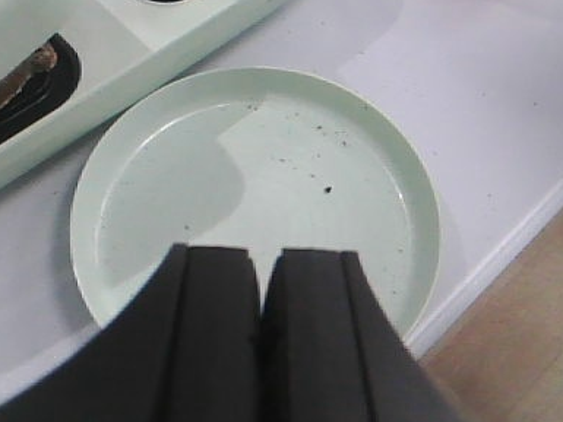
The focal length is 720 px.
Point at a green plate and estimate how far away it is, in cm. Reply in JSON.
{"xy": [262, 161], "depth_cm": 39.3}
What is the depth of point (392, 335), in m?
0.091
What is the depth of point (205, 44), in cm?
39.3
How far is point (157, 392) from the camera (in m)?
0.076
